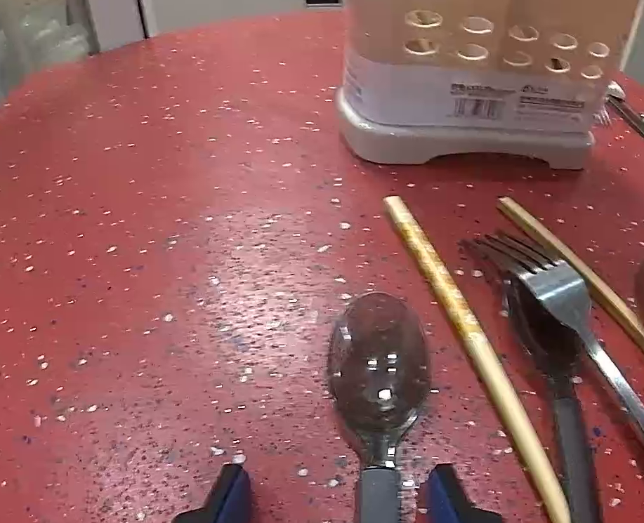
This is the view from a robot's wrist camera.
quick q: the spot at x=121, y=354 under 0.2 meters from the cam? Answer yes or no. Yes.
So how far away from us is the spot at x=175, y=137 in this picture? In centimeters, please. 22.4 centimeters.
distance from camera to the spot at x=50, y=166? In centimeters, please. The camera is 22.1 centimeters from the spot at x=50, y=166.
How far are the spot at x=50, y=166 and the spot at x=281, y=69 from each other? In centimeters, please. About 16.5 centimeters apart.
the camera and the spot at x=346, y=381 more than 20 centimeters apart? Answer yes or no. No.
